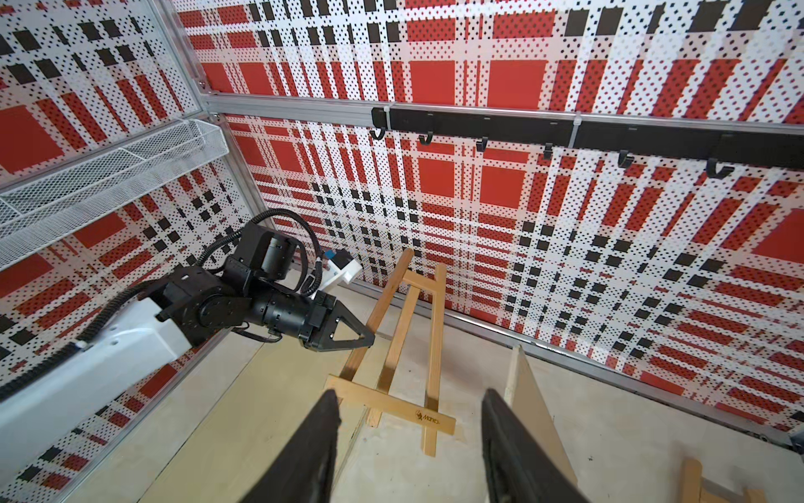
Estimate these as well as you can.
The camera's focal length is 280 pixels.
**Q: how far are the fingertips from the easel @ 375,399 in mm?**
About 261 millimetres.

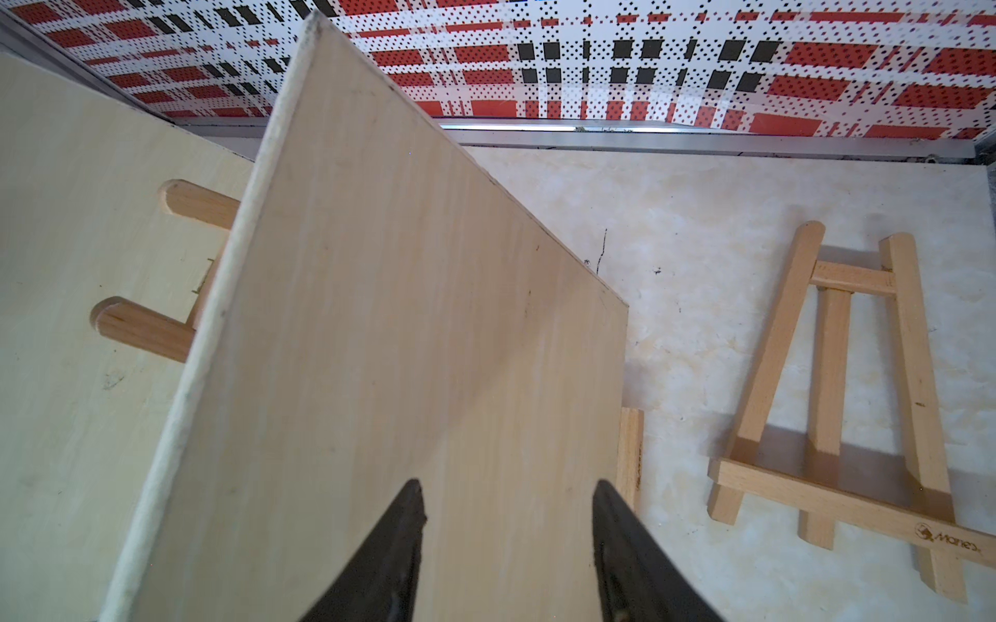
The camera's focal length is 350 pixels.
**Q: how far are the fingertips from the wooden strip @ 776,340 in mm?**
About 349 millimetres.

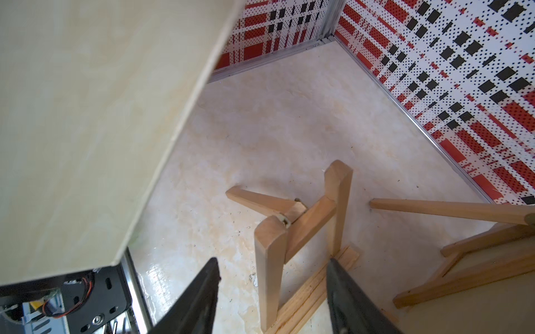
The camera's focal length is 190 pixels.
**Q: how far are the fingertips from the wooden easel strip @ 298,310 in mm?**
About 236 millimetres.

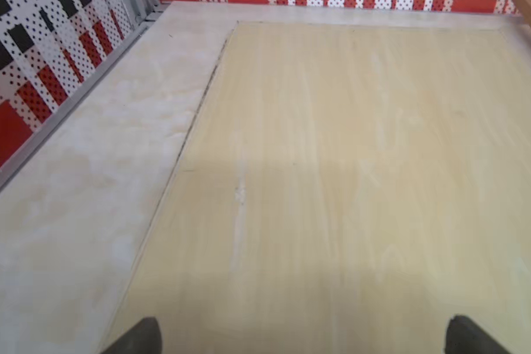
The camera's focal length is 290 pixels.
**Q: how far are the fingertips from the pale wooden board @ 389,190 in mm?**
About 121 millimetres.

